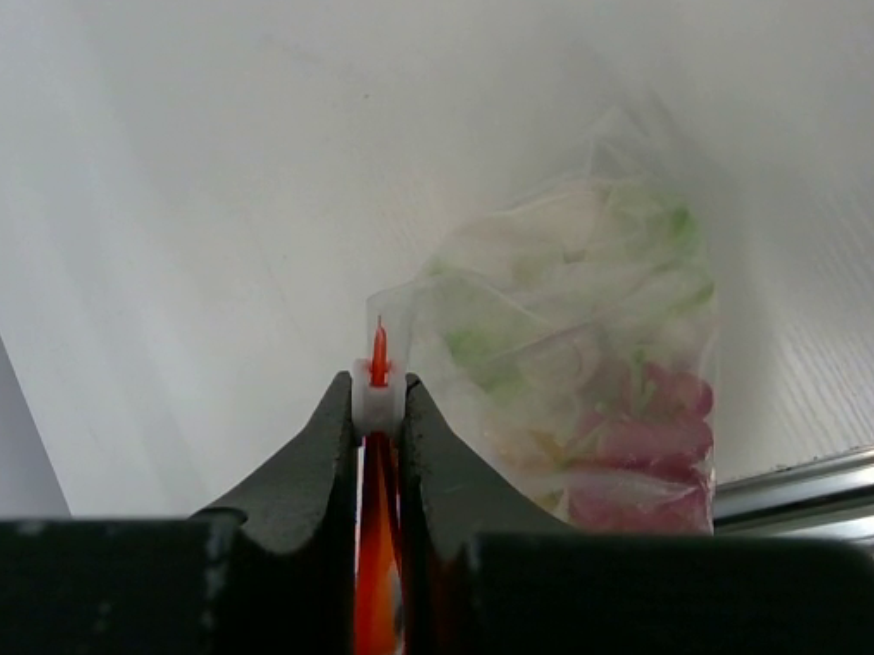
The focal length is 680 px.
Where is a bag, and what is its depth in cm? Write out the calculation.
Position in the image: (555, 326)
Endpoints: (493, 214), (709, 498)
Size in pixels = sqrt((709 - 493)^2 + (498 - 214)^2) = 357 px
True size: about 18.2 cm
Depth = focal length * true size / size in pixels = 680 * 18.2 / 357 = 34.7 cm
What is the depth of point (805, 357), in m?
0.305
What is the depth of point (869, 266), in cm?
28.4
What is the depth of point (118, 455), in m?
0.678
